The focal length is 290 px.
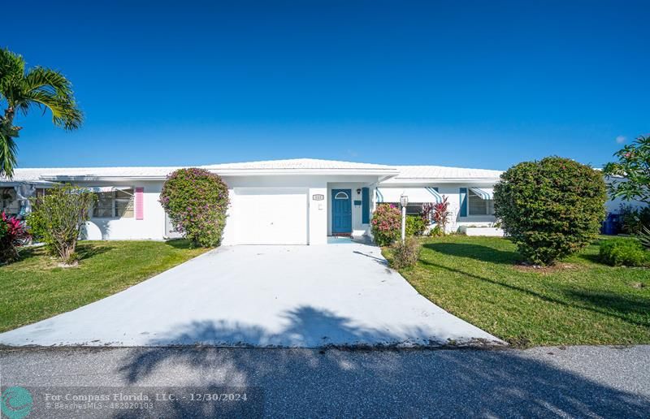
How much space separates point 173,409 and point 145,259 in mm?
9214

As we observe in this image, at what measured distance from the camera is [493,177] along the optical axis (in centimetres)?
1770

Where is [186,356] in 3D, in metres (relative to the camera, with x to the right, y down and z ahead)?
(-1.88, 1.99, 4.00)

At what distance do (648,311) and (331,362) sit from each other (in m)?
6.28

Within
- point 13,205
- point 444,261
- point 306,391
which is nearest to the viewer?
point 306,391

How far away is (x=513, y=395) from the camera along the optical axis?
3162 mm

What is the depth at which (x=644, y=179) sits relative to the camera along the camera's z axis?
5.30 metres

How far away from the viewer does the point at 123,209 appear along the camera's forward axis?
16.1 metres

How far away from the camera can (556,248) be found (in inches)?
346

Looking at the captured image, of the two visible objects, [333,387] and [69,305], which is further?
[69,305]

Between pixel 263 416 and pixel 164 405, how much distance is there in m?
1.06

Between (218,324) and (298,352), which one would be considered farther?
(218,324)

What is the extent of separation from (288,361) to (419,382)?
5.38 feet

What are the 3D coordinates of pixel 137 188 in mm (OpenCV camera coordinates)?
(-10051, -1112, 15820)

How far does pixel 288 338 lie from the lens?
4.54m

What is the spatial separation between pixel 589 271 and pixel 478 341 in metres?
7.10

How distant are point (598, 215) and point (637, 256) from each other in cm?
267

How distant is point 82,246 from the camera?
1341 cm

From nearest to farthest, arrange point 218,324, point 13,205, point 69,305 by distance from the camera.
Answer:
point 218,324 → point 69,305 → point 13,205

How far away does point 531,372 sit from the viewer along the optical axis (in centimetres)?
357

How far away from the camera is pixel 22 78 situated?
9305 millimetres

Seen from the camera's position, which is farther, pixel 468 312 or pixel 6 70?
pixel 6 70

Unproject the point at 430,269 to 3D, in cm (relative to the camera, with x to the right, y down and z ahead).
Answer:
(325, 185, 912)
